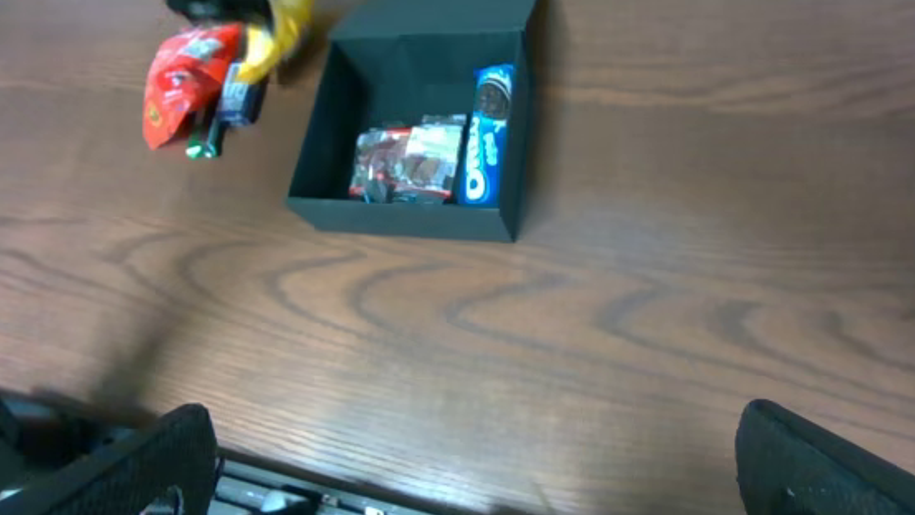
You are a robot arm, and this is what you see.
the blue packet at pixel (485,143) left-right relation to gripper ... right
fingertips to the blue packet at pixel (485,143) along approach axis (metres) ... 0.415
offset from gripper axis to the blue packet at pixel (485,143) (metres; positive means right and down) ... [0.013, 0.046]
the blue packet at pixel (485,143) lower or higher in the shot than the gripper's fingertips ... higher
